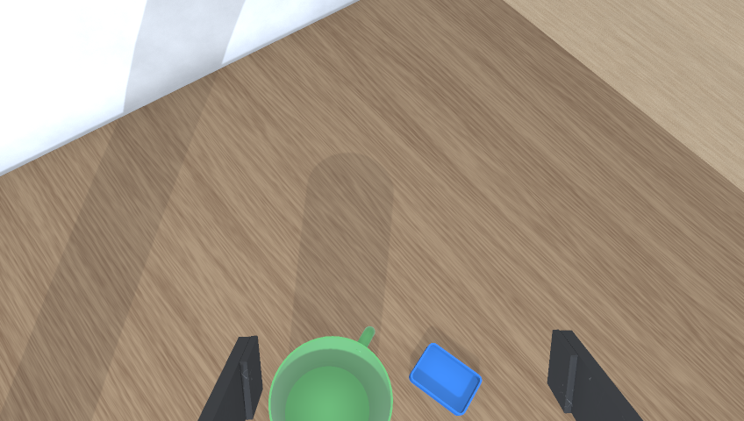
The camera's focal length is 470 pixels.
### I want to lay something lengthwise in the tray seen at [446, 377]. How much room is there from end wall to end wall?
6.2 cm

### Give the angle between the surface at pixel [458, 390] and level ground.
0°

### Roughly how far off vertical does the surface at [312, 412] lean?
90°

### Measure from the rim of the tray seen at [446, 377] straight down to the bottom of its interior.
0.8 cm

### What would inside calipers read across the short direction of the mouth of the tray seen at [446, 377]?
4.3 cm

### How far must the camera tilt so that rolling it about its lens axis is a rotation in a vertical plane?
62°

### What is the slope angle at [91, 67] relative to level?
90°

